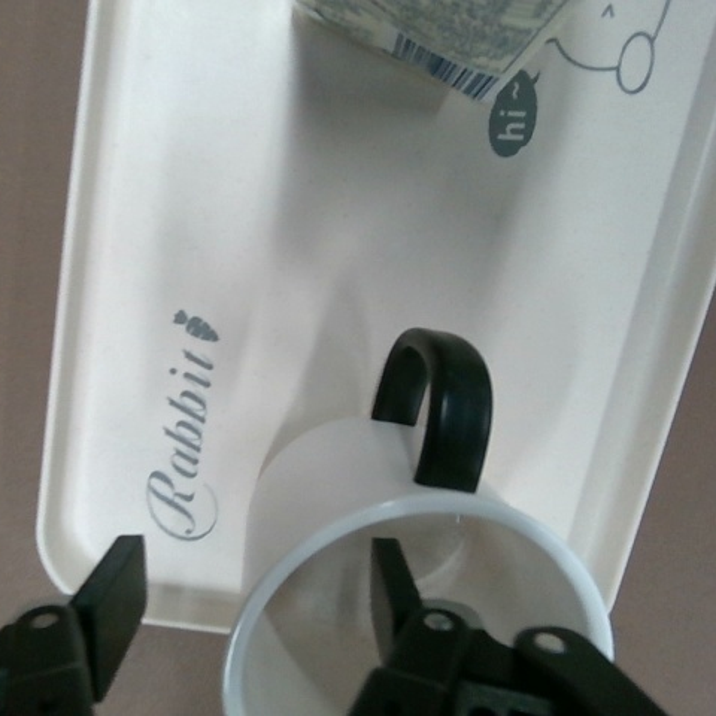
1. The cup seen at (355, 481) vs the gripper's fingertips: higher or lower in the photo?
In the photo, the cup seen at (355, 481) appears higher than the gripper's fingertips.
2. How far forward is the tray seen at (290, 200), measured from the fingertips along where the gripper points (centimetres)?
The gripper's remaining advance to be level with the tray seen at (290, 200) is 4.4 cm.
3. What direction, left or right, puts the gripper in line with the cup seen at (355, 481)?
From the hand's current position, the cup seen at (355, 481) is to the right.
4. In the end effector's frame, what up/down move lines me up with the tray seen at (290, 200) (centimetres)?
For the arm to point straight at the tray seen at (290, 200), its up/down shift in the gripper's own frame is 11.5 cm up.
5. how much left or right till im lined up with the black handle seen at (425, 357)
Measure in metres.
The lateral offset of the black handle seen at (425, 357) from the gripper fingertips is 0.046 m right.
